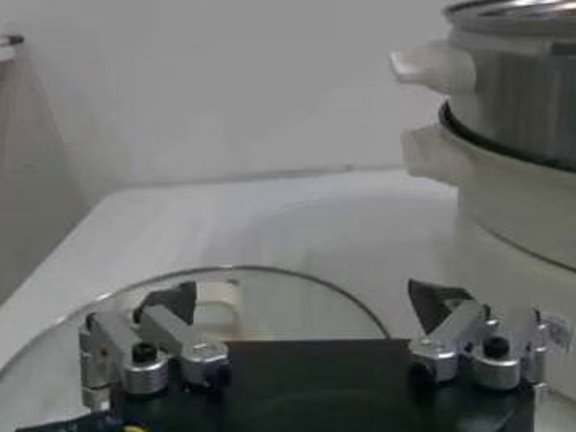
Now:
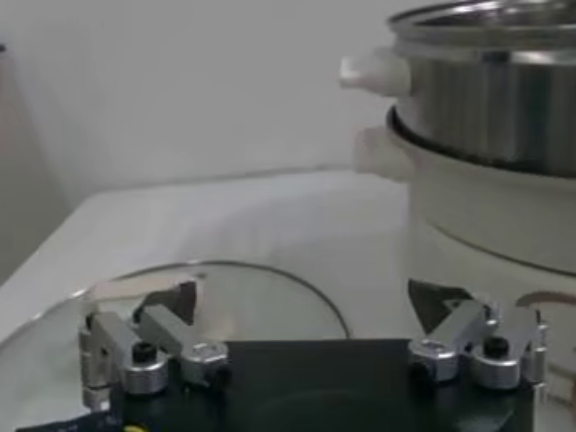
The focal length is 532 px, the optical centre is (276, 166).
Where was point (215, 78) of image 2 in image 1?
[240, 73]
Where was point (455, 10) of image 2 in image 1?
[508, 3]
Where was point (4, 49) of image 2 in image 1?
[22, 40]
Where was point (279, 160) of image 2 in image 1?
[305, 160]
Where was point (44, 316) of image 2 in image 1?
[68, 320]
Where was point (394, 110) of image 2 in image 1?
[447, 108]
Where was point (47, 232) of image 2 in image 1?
[63, 231]
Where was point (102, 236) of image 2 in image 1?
[123, 236]
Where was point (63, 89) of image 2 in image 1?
[83, 83]
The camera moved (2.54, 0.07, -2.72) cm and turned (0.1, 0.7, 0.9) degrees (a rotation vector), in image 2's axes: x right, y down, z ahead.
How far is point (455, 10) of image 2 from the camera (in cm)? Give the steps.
Same point in image 1: (508, 3)
Lens distortion: small
Corrected for the turn = (508, 3) rotated by (-0.1, -0.7, -0.9) degrees = (498, 1)
Shift in x = 498 − 455 = 43 px
Pixels from centre = 498 − 276 = 222 px
Depth = (focal length × move right − pixels from centre × move ahead) / shift = (532 × 2.54 − 222 × (-2.72)) / 43 = (1351.28 − (-603.84)) / 43 = 1955.12 / 43 = 45.5 cm
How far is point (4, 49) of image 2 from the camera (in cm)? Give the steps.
Same point in image 1: (22, 40)
Lens distortion: small
Corrected for the turn = (22, 40) rotated by (-0.1, -0.7, -0.9) degrees = (12, 44)
Shift in x = 12 − 4 = 8 px, too small to triangulate
Estimated depth ≈ 70.4 cm
